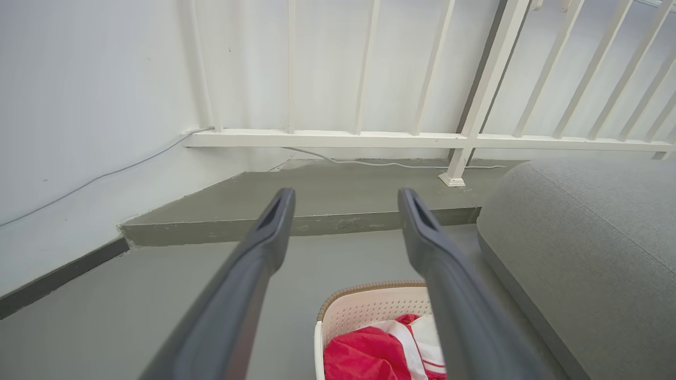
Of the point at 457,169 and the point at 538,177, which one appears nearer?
the point at 538,177

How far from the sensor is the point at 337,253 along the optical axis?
0.69 metres

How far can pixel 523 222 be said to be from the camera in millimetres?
535

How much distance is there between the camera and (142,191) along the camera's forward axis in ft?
2.02

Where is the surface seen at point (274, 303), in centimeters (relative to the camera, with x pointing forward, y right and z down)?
(55.7, -13.6, 26.6)

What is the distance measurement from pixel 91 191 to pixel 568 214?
3.085 feet

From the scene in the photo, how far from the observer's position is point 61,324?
0.47 meters

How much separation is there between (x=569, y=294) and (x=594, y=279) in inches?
2.14

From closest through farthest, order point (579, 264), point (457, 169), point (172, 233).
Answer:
point (579, 264) → point (172, 233) → point (457, 169)

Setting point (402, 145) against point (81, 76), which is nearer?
point (81, 76)

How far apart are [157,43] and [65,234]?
0.44 metres

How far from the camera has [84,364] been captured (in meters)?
0.42

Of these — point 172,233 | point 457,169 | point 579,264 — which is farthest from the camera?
point 457,169

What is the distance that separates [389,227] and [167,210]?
61.9 cm

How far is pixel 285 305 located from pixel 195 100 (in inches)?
21.13

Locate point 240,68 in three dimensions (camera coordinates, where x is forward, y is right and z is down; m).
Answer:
(0.710, -0.268, -0.314)

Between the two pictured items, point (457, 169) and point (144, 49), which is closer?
point (144, 49)

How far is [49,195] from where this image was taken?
0.46 meters

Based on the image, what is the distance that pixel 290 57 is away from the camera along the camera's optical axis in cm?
60.9

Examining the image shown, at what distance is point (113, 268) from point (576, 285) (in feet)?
3.12

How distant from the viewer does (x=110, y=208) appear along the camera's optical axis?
0.57 meters

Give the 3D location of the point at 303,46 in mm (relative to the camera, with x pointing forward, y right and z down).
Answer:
(827, -107, -437)

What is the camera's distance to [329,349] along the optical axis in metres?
0.43
